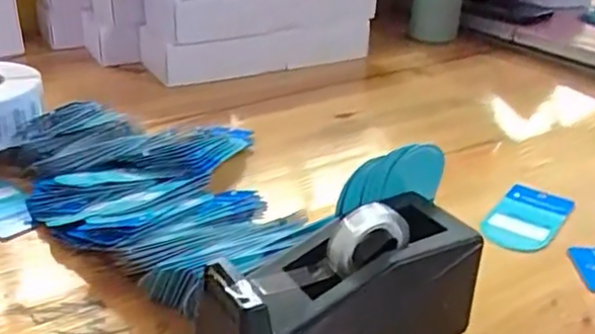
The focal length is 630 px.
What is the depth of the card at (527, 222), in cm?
46.9
